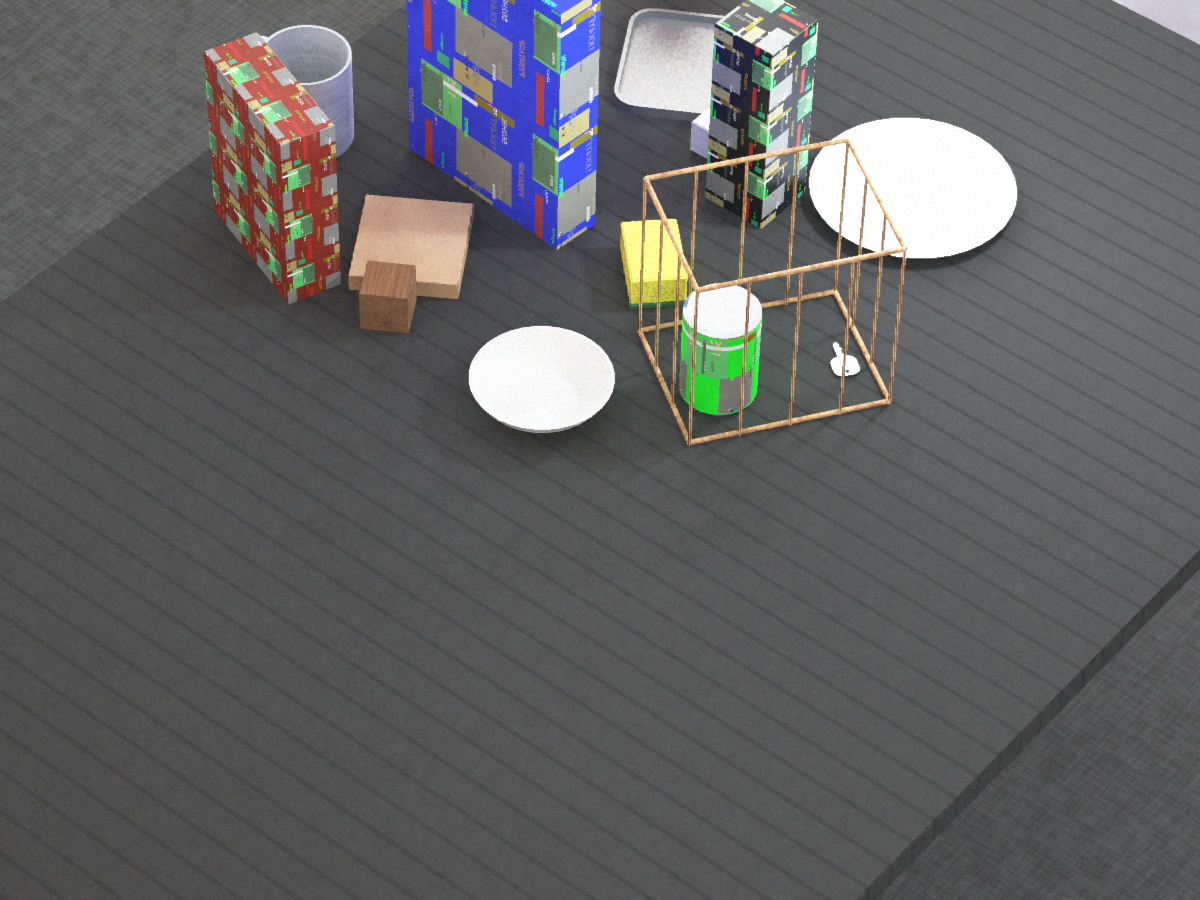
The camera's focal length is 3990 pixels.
pixel (535, 404) z-depth (feet): 12
the bowl near (541, 378) range from camera (feet): 12
measured depth of the can near (720, 350) (feet): 12
the can near (720, 350)–the block near (387, 296) distance (feet): 1
the box near (760, 106) / the bowl near (541, 378) distance (feet): 1
depth order the block near (387, 296) vs pixel (1121, 885) - farther: pixel (1121, 885)
